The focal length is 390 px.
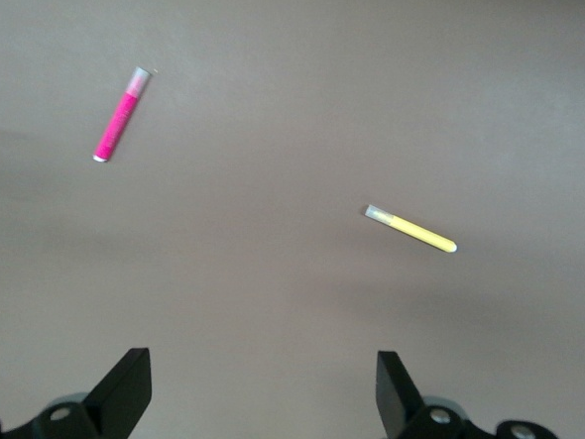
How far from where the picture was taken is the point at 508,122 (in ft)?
1.620

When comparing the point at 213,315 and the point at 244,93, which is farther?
the point at 213,315

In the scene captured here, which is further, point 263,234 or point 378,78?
point 263,234

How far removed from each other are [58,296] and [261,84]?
422mm

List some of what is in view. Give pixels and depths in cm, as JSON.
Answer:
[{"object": "yellow pen", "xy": [410, 229], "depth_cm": 51.9}]

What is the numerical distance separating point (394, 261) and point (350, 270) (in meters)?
0.062

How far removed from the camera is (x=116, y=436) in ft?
0.400

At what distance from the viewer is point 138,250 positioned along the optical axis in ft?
1.770

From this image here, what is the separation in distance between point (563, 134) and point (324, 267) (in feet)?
1.179

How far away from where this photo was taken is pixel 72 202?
1.730 feet

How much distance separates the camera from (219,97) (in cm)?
49.5

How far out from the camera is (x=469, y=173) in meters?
0.509

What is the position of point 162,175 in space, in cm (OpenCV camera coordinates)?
(-17.6, -5.9, 51.7)

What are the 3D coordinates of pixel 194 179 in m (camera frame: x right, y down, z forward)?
(-0.132, -0.053, 0.518)

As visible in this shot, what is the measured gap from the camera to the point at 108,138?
1.641 feet

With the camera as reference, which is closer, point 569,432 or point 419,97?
point 419,97

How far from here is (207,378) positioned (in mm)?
580

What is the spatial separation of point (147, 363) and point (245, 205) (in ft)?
1.245
